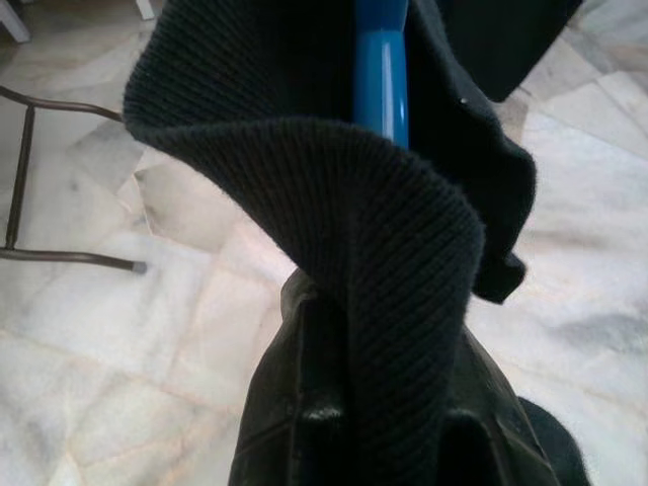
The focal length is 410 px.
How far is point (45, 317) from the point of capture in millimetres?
837

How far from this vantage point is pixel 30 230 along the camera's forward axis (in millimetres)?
932

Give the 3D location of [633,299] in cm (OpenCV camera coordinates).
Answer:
(64.3, 11.5, 85.0)

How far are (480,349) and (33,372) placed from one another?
3.136 feet

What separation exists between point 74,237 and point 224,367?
0.470 m

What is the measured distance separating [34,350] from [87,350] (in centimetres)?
10.6

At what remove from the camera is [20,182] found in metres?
0.834

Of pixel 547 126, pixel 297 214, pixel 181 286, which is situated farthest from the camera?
pixel 547 126

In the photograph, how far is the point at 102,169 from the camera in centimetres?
102.1

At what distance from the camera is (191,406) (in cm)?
74.9

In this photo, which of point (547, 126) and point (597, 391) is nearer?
point (597, 391)

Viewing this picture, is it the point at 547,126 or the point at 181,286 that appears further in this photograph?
the point at 547,126

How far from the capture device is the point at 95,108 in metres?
1.017

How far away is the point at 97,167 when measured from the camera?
40.35 inches

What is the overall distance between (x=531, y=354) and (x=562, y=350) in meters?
0.065

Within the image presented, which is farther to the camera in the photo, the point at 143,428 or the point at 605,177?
the point at 605,177

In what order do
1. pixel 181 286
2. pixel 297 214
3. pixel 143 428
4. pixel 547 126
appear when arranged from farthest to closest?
1. pixel 547 126
2. pixel 181 286
3. pixel 143 428
4. pixel 297 214

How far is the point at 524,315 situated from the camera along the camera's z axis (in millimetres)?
835

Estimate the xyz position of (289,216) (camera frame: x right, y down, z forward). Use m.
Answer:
(-0.006, -0.004, 0.062)

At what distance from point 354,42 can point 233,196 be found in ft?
0.153

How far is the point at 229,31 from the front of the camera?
0.065 metres

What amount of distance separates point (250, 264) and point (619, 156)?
0.950 metres

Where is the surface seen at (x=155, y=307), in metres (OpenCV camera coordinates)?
(-0.352, 0.130, 0.842)
